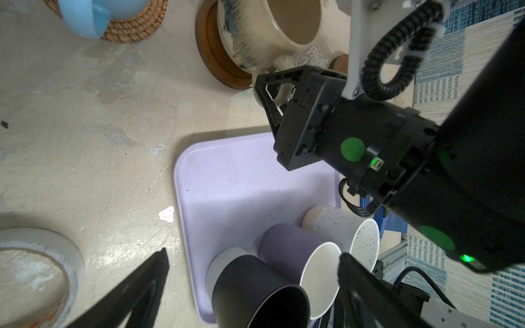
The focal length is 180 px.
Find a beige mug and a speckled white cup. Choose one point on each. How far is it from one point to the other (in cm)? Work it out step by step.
Beige mug: at (268, 31), depth ≈ 15.4 cm
Speckled white cup: at (334, 223), depth ≈ 28.5 cm
Offset in the image plane ≈ 22.4 cm
Depth offset = 28.5 − 15.4 = 13.1 cm
Distance = √(offset in the image plane² + depth offset²) = √(22.4² + 13.1²) = 25.9 cm
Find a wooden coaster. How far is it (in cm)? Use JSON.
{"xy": [219, 64], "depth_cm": 21.9}
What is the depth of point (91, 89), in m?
0.166
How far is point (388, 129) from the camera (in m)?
0.112
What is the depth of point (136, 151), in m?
0.187
